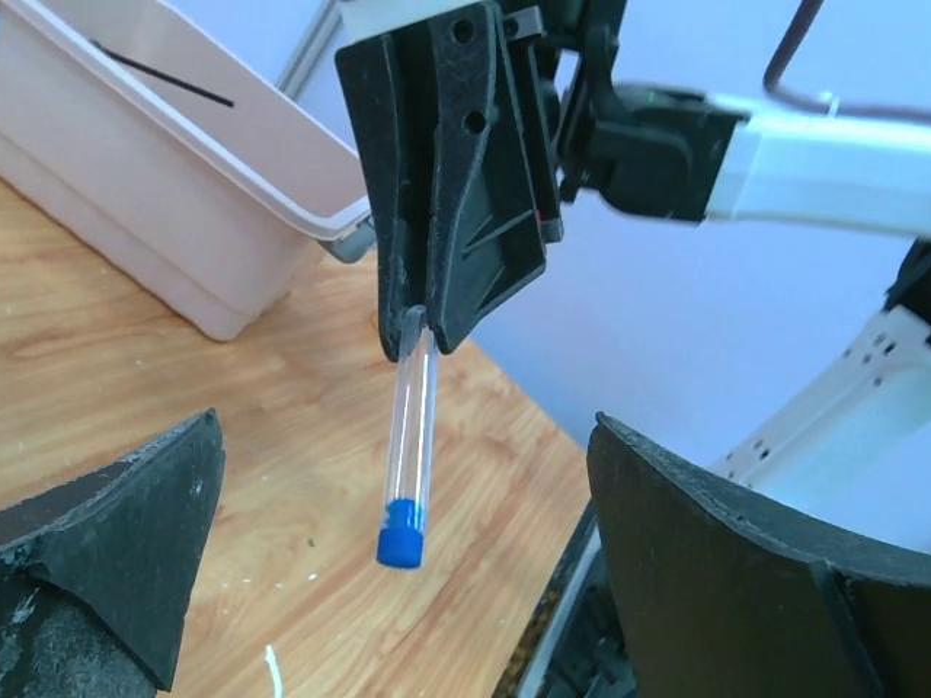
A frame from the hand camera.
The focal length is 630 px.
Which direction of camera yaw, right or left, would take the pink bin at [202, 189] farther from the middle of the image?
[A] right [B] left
A
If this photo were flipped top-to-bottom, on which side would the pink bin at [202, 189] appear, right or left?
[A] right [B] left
B
